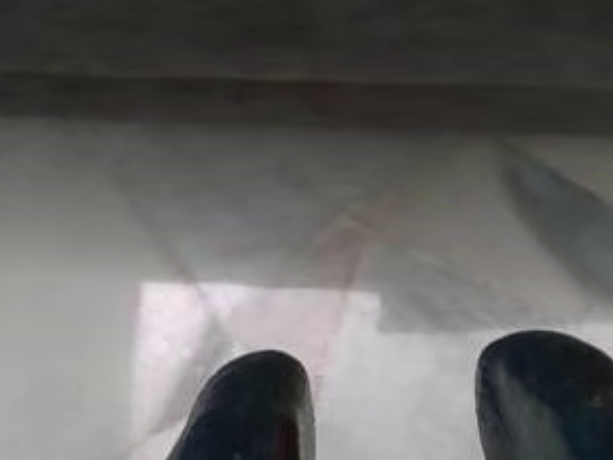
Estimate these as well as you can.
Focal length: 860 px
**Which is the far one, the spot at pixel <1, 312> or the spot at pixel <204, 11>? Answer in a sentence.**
It's the spot at pixel <1, 312>.

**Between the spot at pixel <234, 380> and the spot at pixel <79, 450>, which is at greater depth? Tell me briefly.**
Looks like the spot at pixel <79, 450>.

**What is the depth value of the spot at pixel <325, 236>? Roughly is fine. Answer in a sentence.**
The depth is 0.70 m.

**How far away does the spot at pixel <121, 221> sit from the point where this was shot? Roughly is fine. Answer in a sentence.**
It's about 0.71 m away.

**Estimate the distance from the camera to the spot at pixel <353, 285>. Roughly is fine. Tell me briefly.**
Roughly 0.68 m from the viewpoint.

